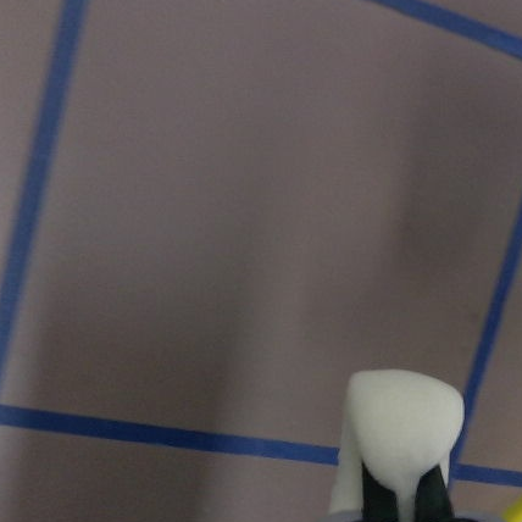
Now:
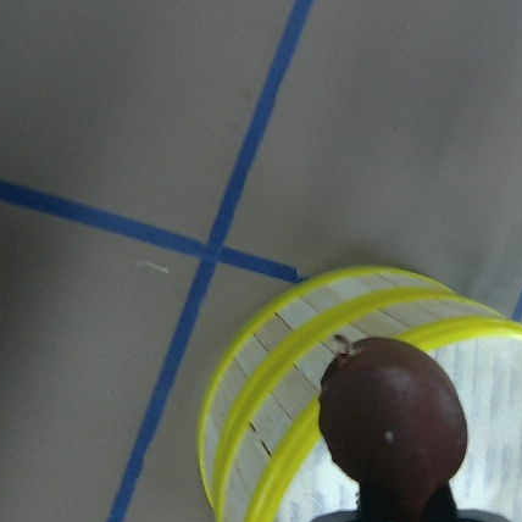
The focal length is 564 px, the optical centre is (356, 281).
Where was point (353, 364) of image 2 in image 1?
moved
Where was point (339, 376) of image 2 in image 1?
moved
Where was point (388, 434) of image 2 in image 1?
moved
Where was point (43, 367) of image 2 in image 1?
out of view
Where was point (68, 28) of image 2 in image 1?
[331, 301]
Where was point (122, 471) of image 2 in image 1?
out of view
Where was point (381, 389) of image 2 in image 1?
moved
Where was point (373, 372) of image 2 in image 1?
moved
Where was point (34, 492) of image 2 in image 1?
out of view
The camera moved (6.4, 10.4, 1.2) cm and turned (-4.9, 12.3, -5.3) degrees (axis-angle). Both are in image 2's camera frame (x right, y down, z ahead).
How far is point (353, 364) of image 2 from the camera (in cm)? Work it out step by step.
In image 1: it moved, so can't triangulate
Depth by eye: about 14.6 cm
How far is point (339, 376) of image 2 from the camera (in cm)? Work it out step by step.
In image 1: it moved, so can't triangulate
Depth by eye: about 14.6 cm
